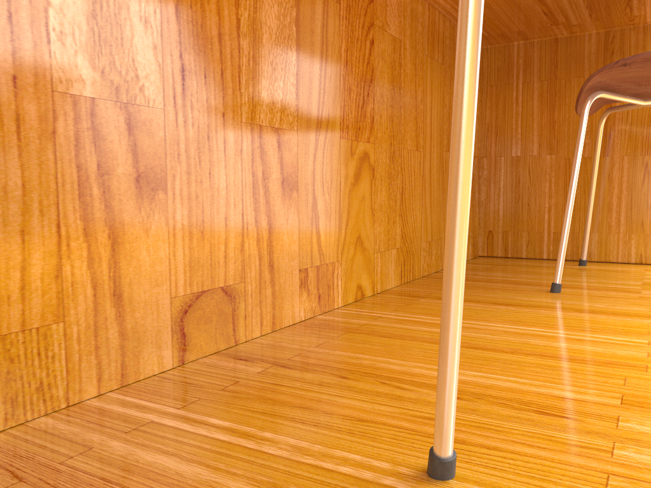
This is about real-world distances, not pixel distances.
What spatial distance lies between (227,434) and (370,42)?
0.71m

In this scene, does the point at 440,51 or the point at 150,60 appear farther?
the point at 440,51

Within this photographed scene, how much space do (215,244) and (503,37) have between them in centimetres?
110

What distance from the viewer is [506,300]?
91 cm

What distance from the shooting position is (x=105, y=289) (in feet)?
1.62

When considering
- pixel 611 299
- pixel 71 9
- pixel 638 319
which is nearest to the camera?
pixel 71 9

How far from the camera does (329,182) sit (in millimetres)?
826

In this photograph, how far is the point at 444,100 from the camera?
4.08 ft

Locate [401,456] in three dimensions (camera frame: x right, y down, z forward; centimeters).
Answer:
(5, 14, 38)

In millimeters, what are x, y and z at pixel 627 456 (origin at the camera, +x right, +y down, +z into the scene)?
(200, 141, 373)

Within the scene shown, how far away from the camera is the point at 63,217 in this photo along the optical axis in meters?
0.46

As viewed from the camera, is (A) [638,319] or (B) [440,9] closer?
(A) [638,319]

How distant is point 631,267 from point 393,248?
63cm

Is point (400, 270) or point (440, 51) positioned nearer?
point (400, 270)

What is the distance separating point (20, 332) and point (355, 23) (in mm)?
668

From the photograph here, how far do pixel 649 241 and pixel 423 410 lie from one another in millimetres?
1119

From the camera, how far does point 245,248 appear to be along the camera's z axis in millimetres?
662

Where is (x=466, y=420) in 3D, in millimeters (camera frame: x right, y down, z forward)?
(109, 136, 434)

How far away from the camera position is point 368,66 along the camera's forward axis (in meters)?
0.92

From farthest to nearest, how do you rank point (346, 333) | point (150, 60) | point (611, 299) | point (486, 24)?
1. point (486, 24)
2. point (611, 299)
3. point (346, 333)
4. point (150, 60)

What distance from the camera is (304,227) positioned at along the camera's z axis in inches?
30.4

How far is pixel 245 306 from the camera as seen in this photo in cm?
67

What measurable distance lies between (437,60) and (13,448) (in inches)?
42.0
